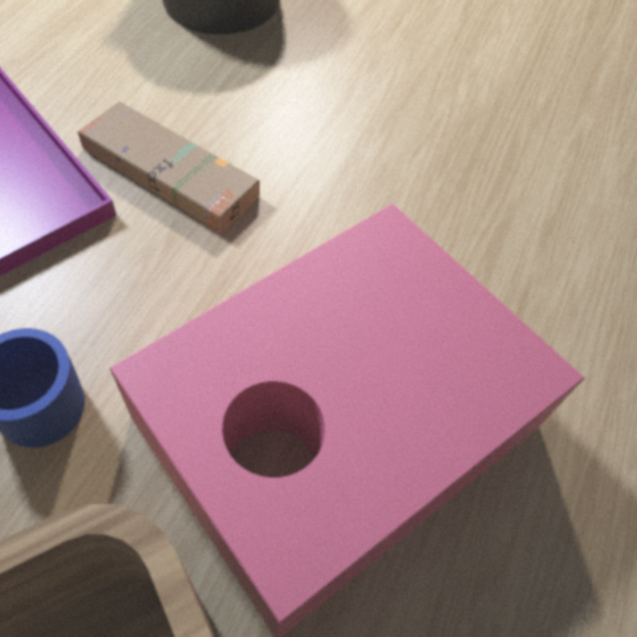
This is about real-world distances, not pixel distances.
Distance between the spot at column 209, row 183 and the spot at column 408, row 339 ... 5.6 inches
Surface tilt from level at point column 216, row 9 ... 81°
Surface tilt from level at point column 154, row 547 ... 0°
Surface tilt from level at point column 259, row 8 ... 80°
